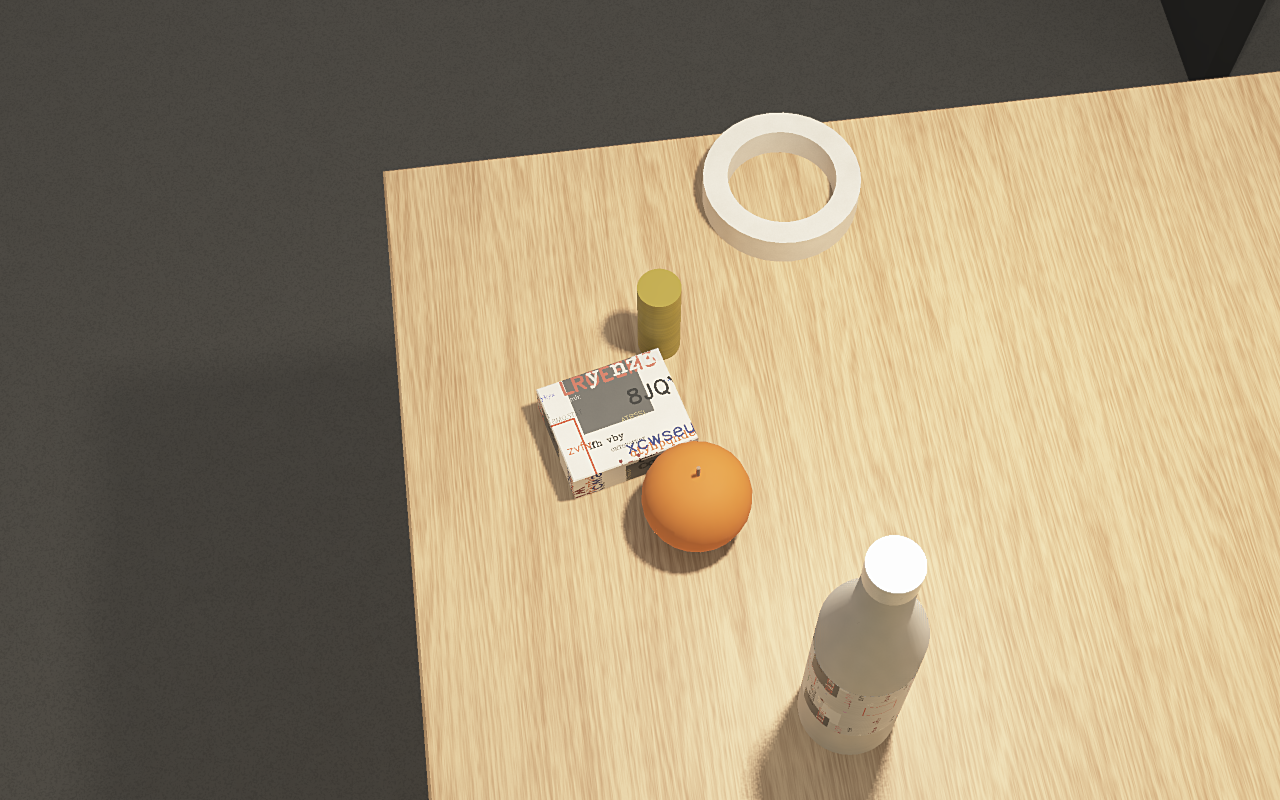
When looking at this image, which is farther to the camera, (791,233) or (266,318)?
(266,318)

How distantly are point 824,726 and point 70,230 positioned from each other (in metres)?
1.53

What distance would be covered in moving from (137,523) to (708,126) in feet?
2.94

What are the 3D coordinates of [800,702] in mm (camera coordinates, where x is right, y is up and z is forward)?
(96, -180, 994)

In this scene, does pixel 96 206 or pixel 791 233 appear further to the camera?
pixel 96 206

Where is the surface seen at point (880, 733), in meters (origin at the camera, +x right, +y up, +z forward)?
(0.140, -0.194, 0.972)

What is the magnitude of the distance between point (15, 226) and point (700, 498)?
4.818ft

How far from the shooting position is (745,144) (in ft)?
3.86

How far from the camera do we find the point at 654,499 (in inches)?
40.15

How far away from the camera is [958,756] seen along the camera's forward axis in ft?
3.27

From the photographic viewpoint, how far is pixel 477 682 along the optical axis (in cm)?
102.0

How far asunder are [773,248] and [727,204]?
0.04m

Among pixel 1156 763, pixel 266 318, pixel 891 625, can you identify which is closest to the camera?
pixel 891 625

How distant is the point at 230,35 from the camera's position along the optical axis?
231.5 centimetres

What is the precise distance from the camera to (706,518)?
1010mm

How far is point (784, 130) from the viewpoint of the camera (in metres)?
1.18

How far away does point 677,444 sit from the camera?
104.4 cm
